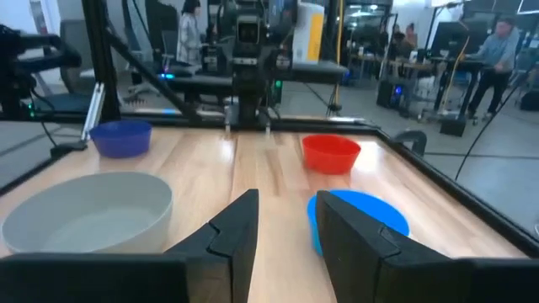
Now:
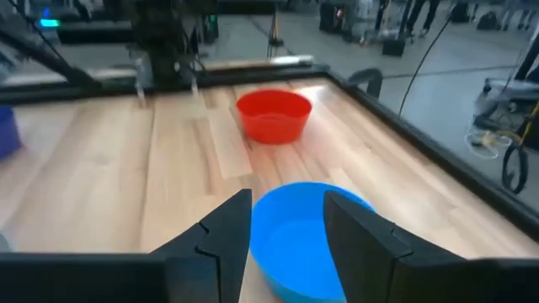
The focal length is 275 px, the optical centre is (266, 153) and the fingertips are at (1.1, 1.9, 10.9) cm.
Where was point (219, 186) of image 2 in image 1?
[284, 192]
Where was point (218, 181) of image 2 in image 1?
[283, 189]
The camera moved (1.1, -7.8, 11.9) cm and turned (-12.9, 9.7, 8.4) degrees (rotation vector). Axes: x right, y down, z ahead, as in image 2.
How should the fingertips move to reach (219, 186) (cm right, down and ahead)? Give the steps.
Match in image 1: (284, 192)
Lens distortion: small
With the camera's turn undone = (284, 192) rotated by (12.9, -9.7, -8.4) degrees = (238, 130)
Disparity in y = 130 - 186 = -56 px
Pixels from centre = 130 - 153 = -23 px
Depth = (focal length · move down - pixels from centre · move ahead) / disparity = (275 · (-7.8) - (-23) · 11.9) / (-56) = (-2145 - (-273.7)) / (-56) = -1871.3 / (-56) = 33.4 cm
Right of the camera = (x - centre x) · depth / focal length = (219 - 266) · 33.4 / 275 = -5.7 cm
Down from the camera = (y - centre y) · depth / focal length = (186 - 153) · 33.4 / 275 = 4.0 cm
From the fingertips = (right, down, depth) - fingertips = (-5.7, 4.0, 33.4) - (1.1, 1.9, 10.9) = (-6.8, 2.1, 22.5) cm
Is that point where the fingertips would close? no
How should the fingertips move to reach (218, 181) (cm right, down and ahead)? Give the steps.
Match in image 1: (283, 189)
Lens distortion: small
With the camera's turn undone = (283, 189) rotated by (12.9, -9.7, -8.4) degrees = (237, 127)
Disparity in y = 127 - 181 = -54 px
Pixels from centre = 127 - 153 = -26 px
Depth = (focal length · move down - pixels from centre · move ahead) / disparity = (275 · (-7.8) - (-26) · 11.9) / (-54) = (-2145 - (-309.4)) / (-54) = -1835.6 / (-54) = 34.0 cm
Right of the camera = (x - centre x) · depth / focal length = (218 - 266) · 34.0 / 275 = -5.9 cm
Down from the camera = (y - centre y) · depth / focal length = (181 - 153) · 34.0 / 275 = 3.5 cm
From the fingertips = (right, down, depth) - fingertips = (-5.9, 3.5, 34.0) - (1.1, 1.9, 10.9) = (-7.0, 1.6, 23.1) cm
Is that point where the fingertips would close? no
